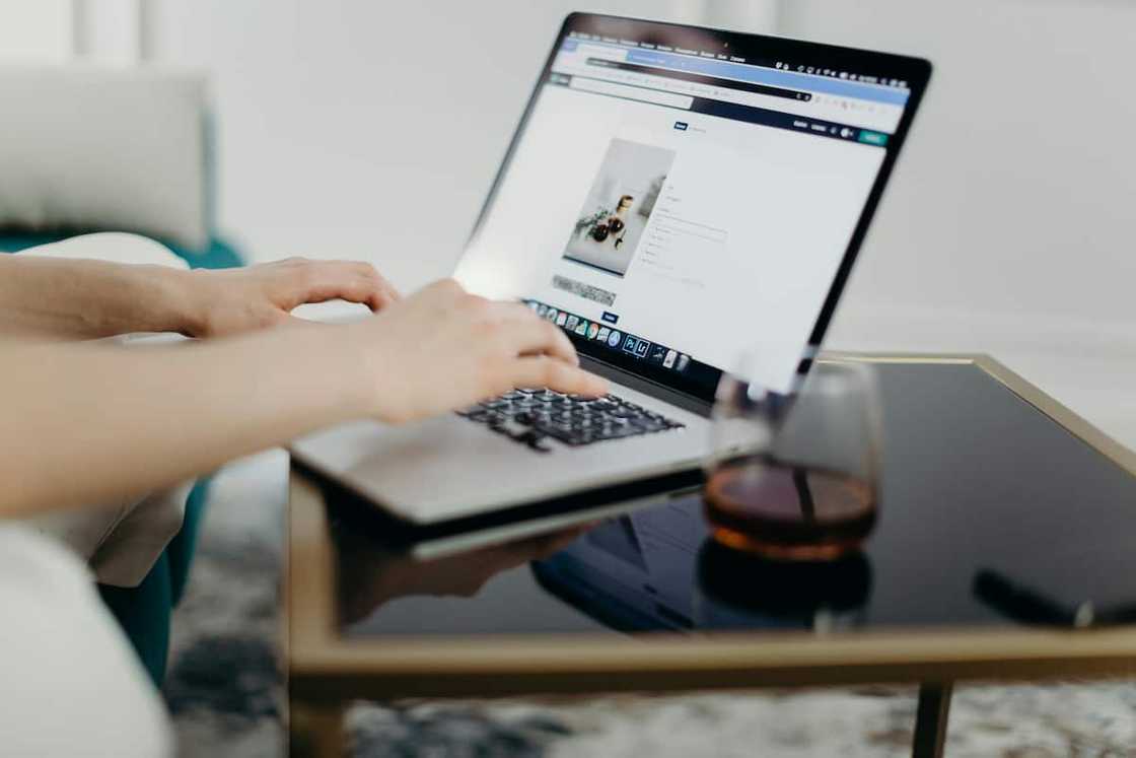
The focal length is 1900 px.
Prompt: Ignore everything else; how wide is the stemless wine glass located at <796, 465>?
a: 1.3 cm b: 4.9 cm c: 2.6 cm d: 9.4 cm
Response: d

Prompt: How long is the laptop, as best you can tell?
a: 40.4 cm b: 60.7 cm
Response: a

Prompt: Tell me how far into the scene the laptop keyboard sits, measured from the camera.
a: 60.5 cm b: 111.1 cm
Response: b

